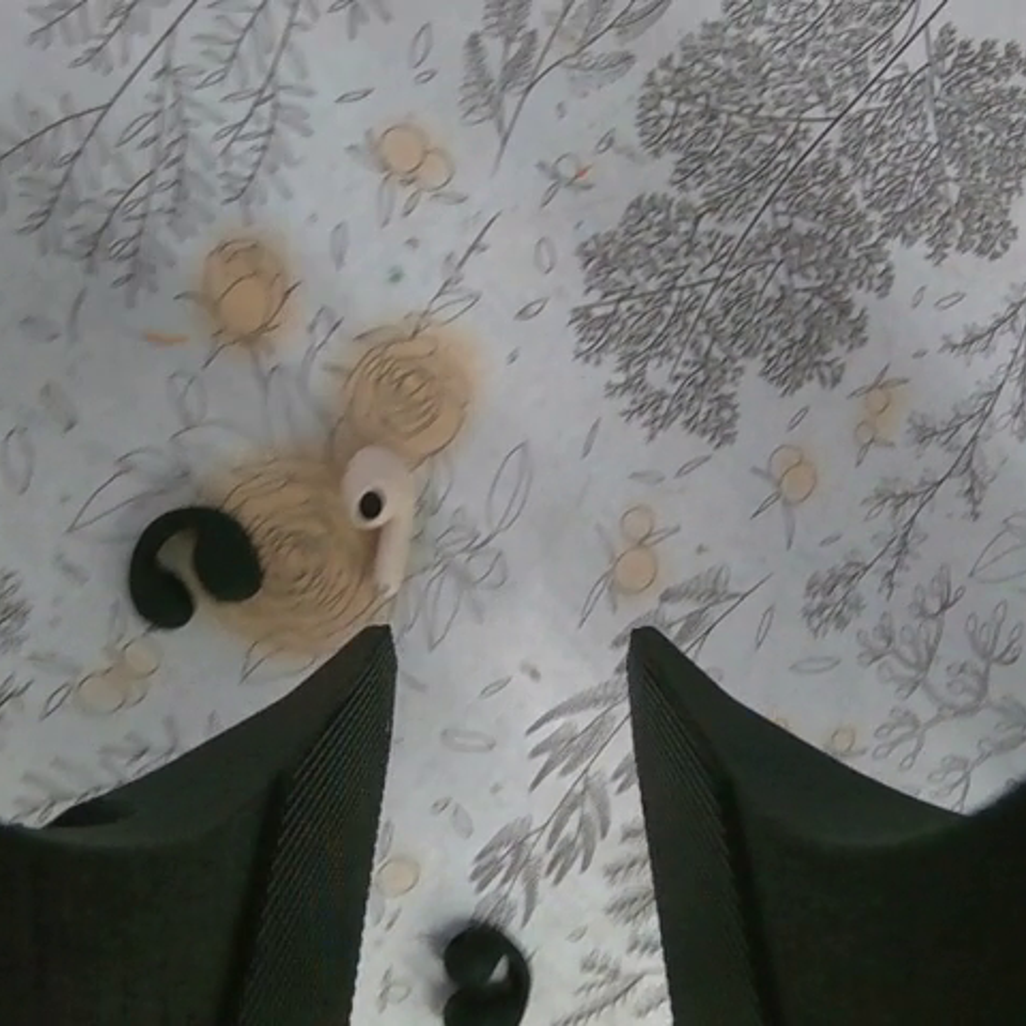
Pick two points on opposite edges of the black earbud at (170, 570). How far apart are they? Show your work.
Real size: about 2.6 cm
Opposite edges: (128, 588), (249, 538)
Apparent size = sqrt((249 - 128)^2 + (588 - 538)^2) = 131 px
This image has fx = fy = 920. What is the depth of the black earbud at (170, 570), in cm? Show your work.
Distance from the camera = focal length * real size / apparent size = 920 * 2.6 / 131 = 18.3 cm
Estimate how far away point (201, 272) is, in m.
0.185
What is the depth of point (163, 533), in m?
0.184
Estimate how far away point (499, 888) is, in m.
0.218
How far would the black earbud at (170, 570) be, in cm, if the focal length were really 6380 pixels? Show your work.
Distance from the camera = focal length * real size / apparent size = 6380 * 2.6 / 131 = 126.6 cm
